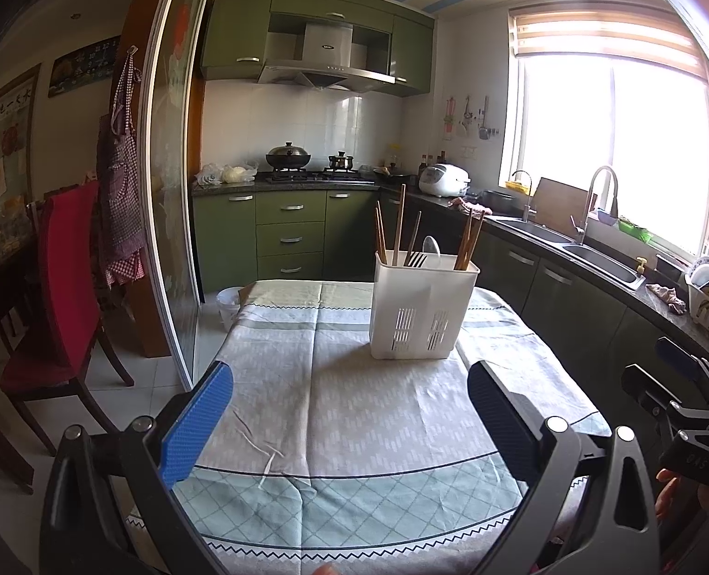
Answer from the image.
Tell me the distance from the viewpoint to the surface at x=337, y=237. 197.5 cm
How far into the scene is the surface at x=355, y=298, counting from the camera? 60.0 cm
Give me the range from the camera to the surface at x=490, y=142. 158.7 cm
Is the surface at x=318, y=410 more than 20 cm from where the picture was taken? yep
